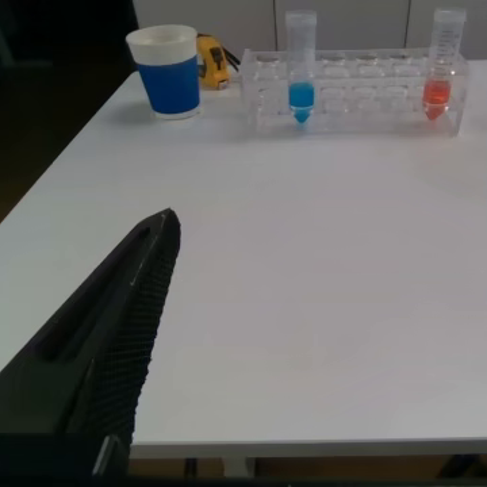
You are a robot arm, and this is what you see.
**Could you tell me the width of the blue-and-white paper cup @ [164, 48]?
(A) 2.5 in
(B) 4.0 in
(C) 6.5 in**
(A) 2.5 in

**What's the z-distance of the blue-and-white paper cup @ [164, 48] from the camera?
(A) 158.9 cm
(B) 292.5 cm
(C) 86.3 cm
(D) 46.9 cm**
(D) 46.9 cm

